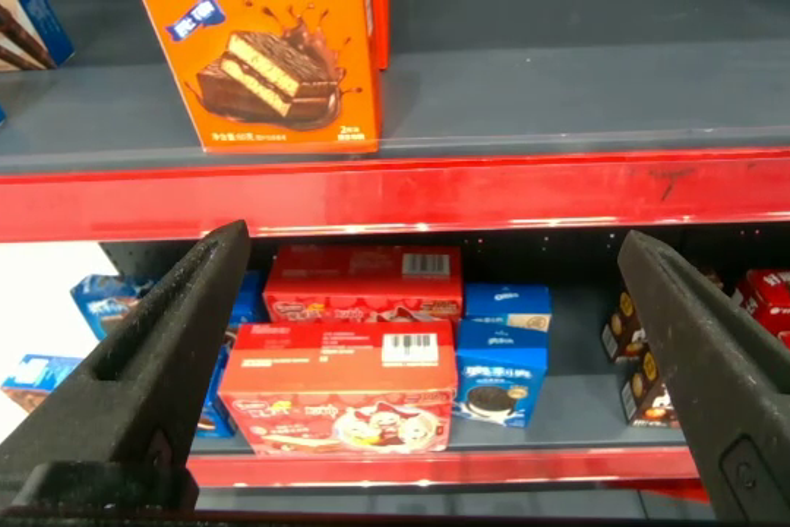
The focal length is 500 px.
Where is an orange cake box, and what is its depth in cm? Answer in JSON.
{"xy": [340, 387], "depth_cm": 46.8}
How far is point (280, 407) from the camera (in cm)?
48.2
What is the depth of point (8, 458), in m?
0.069
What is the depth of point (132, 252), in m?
0.734
